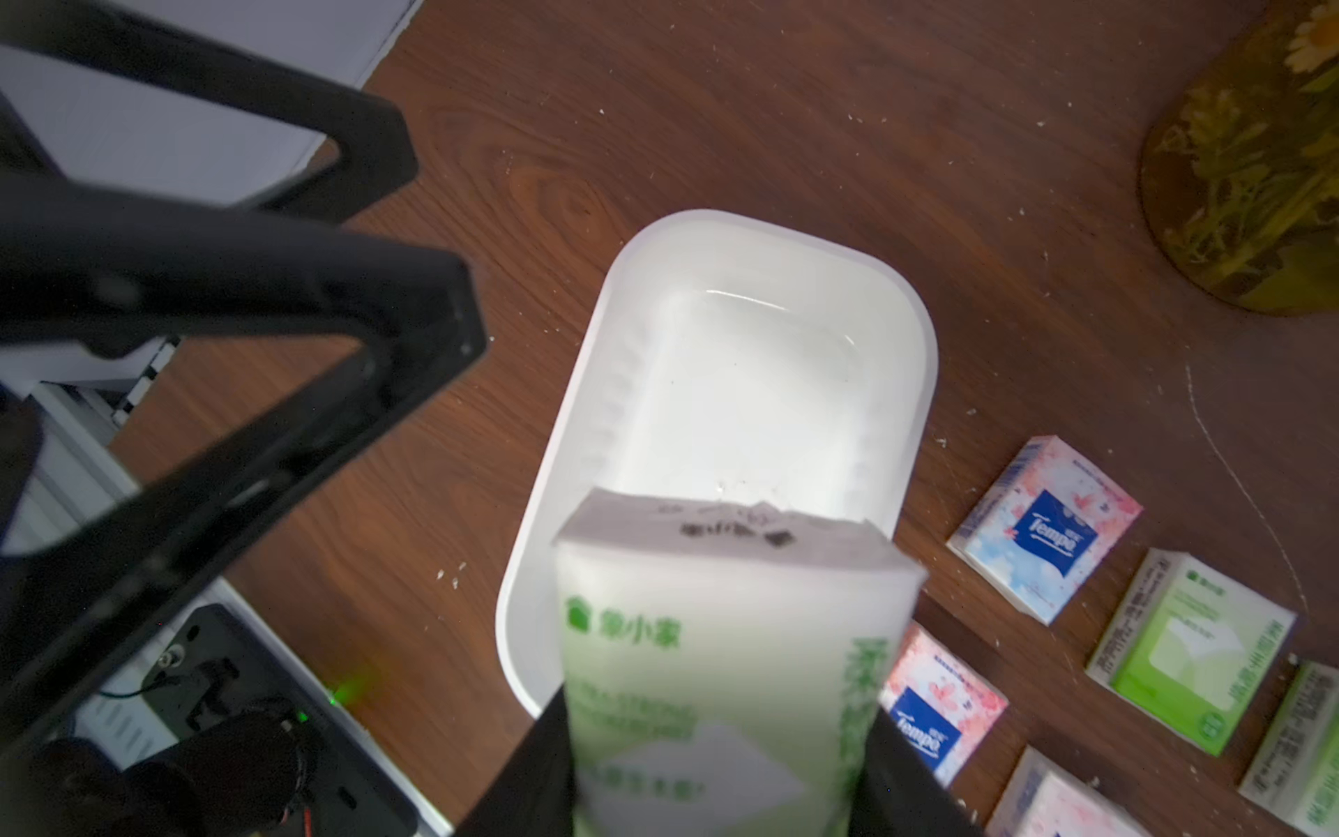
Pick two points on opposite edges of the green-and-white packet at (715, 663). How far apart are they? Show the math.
Physical size ≈ 4.9 cm
Endpoints: (563, 663), (893, 663)
Apparent size = 893 − 563 = 330 px
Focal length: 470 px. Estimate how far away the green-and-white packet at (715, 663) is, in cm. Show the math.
Distance = focal length × physical size / apparent size = 470 × 4.9 / 330 = 7.0 cm
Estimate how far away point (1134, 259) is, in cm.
27.8
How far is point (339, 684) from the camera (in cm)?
30.0
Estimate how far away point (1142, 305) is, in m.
0.27
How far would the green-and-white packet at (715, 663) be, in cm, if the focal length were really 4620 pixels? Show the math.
Distance = focal length × physical size / apparent size = 4620 × 4.9 / 330 = 68.6 cm
